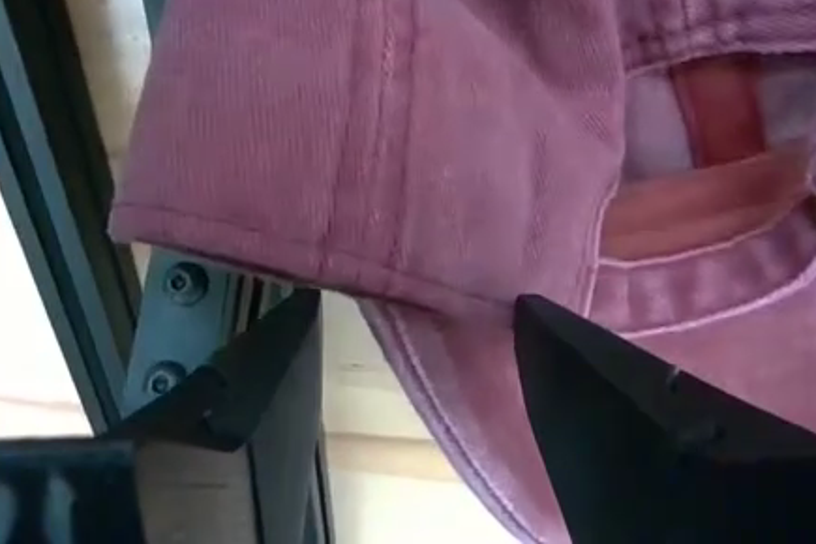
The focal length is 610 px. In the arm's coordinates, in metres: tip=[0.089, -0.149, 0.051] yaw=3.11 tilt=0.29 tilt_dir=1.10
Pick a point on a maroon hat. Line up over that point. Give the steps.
Maroon hat: pixel (518, 92)
Where the gripper would land: (427, 317)
Error right in the image ~ 0.014 m
Error up in the image ~ 0.032 m
Image right, in the arm's axes = (cos(yaw), sin(yaw)) = (cos(3.11), sin(3.11)) = (-1.000, 0.032)
Image up, in the arm's axes = (-sin(yaw), cos(yaw)) = (-0.032, -1.000)
Move = error right * image right + error up * image up = 0.014 * (-1.000, 0.032) + 0.032 * (-0.032, -1.000) = (-0.015, -0.032) m
Goal = tip + move = (0.089, -0.149) + (-0.015, -0.032) = (0.074, -0.181) m
Length of the move = sqrt((-0.015)**2 + (-0.032)**2) = 0.035 m
Lined up to begin with (within 0.02 m)? 0.035 >= 0.02, so no
